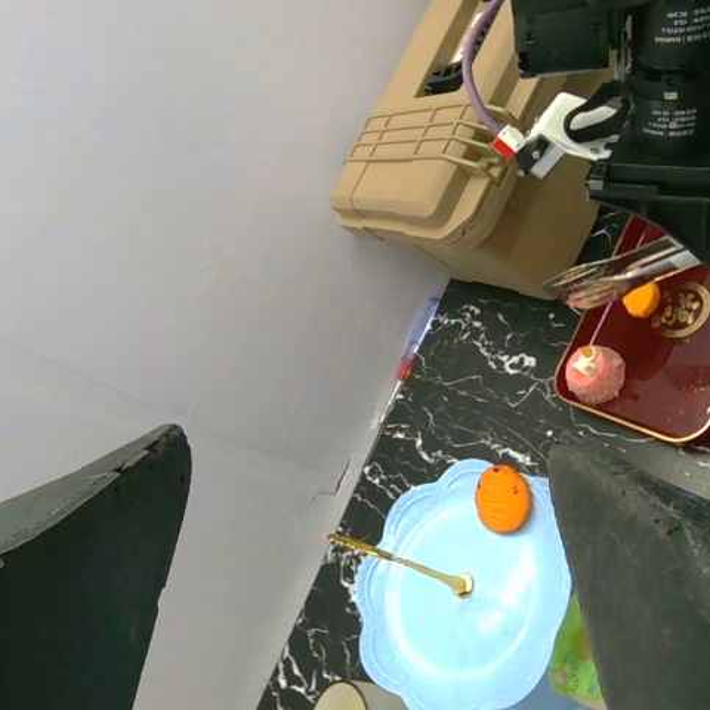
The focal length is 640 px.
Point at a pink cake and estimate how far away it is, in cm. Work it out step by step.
Location: (595, 363)
Edge pixels: (574, 352), (616, 394)
Size in the image = √((616 − 574)² + (394 − 352)²) = 59 px
Physical size ≈ 5.3 cm
Depth = focal length × physical size ÷ size in the image = 640 × 5.3 ÷ 59 = 57.5 cm
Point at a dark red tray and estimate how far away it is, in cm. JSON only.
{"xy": [682, 354], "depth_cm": 56.6}
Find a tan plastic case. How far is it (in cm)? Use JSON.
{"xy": [429, 193], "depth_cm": 58.4}
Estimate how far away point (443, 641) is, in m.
0.379
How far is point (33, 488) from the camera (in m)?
0.671
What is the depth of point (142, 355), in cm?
70.9
